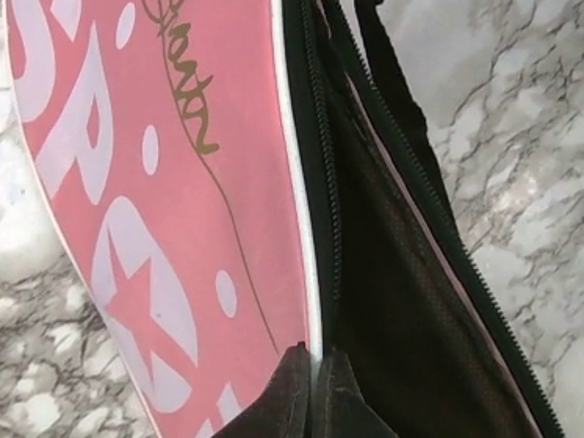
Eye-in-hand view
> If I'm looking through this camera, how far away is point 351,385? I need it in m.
0.116 m
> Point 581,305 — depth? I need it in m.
0.310 m
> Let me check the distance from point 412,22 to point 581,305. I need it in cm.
18.6 cm
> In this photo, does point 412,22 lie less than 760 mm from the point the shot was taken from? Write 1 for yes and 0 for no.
1
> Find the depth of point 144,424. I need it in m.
0.341 m
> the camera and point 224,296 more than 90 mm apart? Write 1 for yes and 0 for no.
1
